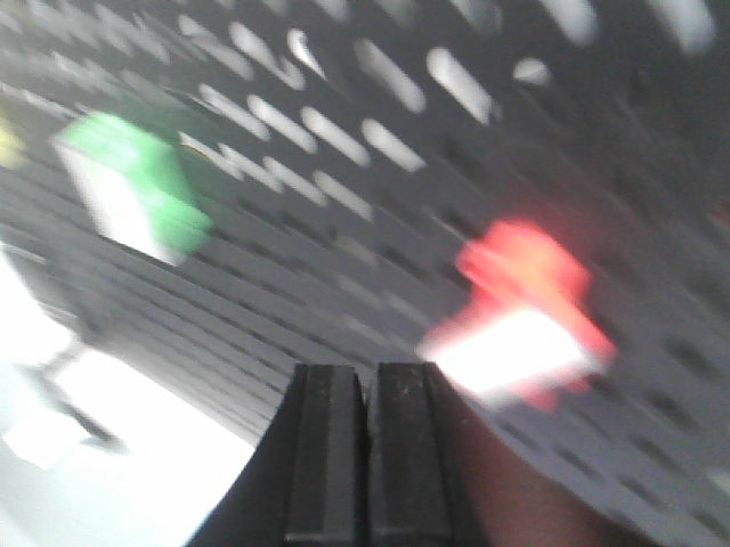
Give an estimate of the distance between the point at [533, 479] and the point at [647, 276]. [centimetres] roughly 7.0 cm
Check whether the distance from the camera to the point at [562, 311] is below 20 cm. yes
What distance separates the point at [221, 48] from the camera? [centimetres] roughly 15.5 cm
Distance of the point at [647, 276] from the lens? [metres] roughly 0.129 m
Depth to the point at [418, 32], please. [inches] roughly 4.8 in
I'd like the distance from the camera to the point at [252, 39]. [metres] roughly 0.147 m
